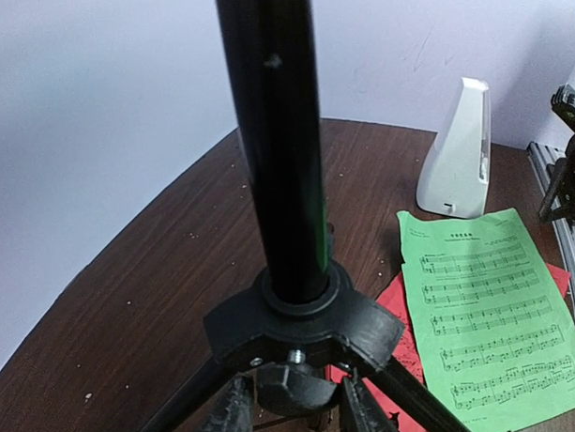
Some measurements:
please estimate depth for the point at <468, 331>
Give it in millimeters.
289
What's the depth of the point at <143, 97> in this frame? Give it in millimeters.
504
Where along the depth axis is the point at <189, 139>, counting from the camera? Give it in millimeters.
632
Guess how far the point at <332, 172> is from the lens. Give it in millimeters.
561
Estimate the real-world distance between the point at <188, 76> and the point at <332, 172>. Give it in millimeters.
357
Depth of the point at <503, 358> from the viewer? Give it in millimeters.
254
